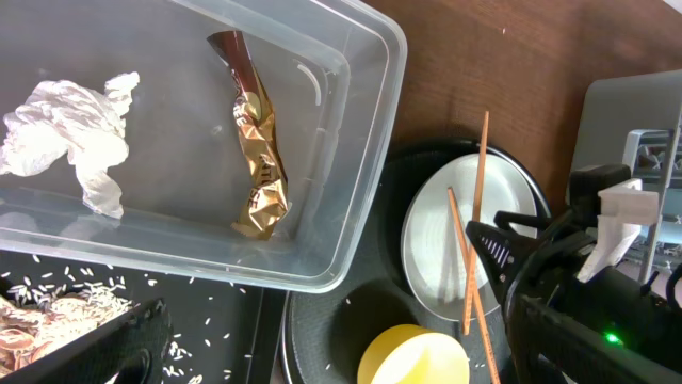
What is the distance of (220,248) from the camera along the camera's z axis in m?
0.247

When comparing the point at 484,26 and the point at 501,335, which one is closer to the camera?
the point at 484,26

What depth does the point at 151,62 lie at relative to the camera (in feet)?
0.865

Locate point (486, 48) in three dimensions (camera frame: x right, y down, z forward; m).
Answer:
(0.165, -0.164, 0.391)

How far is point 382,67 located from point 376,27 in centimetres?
2.6

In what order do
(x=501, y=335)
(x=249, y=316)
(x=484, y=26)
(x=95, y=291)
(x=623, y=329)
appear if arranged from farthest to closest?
(x=501, y=335) > (x=484, y=26) > (x=249, y=316) > (x=95, y=291) > (x=623, y=329)

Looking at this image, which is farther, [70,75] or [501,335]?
[501,335]

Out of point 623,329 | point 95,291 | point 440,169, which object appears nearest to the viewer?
point 623,329

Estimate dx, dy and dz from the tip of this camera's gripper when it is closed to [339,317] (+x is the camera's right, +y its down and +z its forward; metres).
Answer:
(-0.001, 0.091, 0.251)

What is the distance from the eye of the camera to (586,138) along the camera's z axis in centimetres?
45.1

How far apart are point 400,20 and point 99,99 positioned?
27.3 centimetres

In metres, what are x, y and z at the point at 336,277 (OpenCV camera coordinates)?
(-0.003, 0.055, 0.226)

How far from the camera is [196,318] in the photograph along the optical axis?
0.293 m

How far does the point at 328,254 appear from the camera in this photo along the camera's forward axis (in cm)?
24.0

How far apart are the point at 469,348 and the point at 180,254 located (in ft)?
1.193

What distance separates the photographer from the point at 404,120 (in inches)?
14.06

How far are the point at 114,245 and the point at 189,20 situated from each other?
0.610 ft

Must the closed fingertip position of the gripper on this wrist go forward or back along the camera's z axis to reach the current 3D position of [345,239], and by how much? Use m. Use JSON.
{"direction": "forward", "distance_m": 0.134}

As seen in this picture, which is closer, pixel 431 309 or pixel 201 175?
pixel 201 175

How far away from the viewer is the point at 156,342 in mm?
88

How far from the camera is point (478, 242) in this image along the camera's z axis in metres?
0.324

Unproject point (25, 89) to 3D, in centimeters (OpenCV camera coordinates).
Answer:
(-21.9, -7.2, 23.7)

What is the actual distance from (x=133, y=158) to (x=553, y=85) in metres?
0.478

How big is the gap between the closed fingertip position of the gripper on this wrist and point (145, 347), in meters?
0.048

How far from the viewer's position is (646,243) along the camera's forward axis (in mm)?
384

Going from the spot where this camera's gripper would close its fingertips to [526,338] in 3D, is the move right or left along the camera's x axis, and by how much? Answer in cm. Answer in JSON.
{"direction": "right", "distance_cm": 4.8}

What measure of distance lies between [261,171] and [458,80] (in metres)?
0.243
